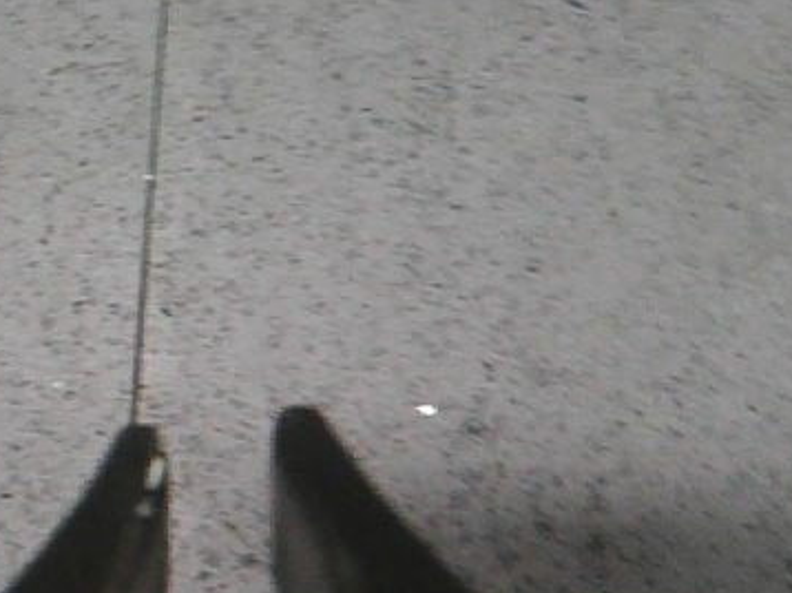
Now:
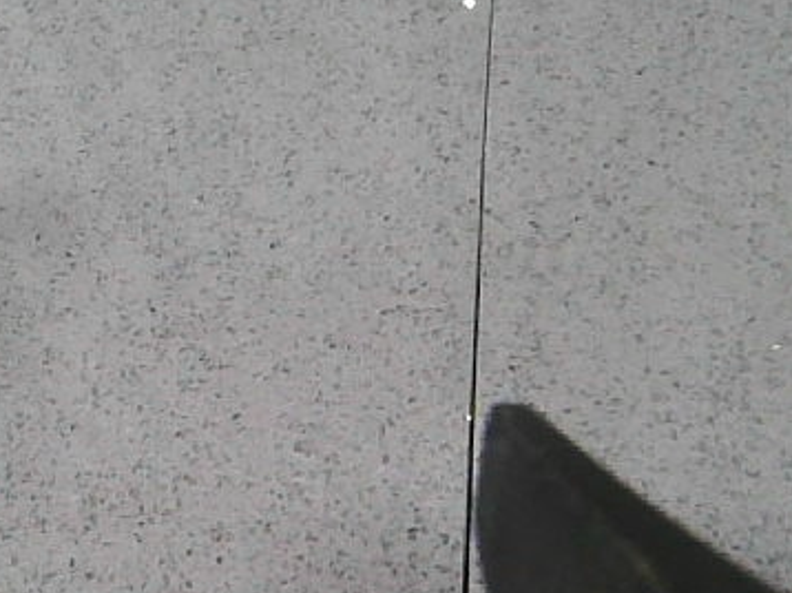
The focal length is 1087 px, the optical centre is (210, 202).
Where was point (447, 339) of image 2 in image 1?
[127, 93]
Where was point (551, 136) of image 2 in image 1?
out of view
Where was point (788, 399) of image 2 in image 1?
[497, 124]
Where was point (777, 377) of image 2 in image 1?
[486, 102]
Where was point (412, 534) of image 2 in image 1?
[76, 307]
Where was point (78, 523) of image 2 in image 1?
out of view
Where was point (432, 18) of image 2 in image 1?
out of view
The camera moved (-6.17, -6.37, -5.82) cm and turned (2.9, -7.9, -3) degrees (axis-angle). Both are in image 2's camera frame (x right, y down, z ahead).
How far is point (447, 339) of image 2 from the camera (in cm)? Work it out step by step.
In image 1: (127, 93)
Lens distortion: small
Without the rotation = (127, 93) rotated by (-2.9, 7.9, 3) degrees = (281, 148)
Shift in y = 148 - 339 = -191 px
Pixels from centre = 148 - 202 = -54 px
Depth = (focal length · move down - pixels from centre · move ahead) / shift = (1087 · (-6.37) - (-54) · (-5.82)) / (-191) = (-6924.19 - 314.28) / (-191) = -7238.47 / (-191) = 37.9 cm
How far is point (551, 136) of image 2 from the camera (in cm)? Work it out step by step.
In image 1: out of view, so can't triangulate
Depth by eye ≈ 41.7 cm
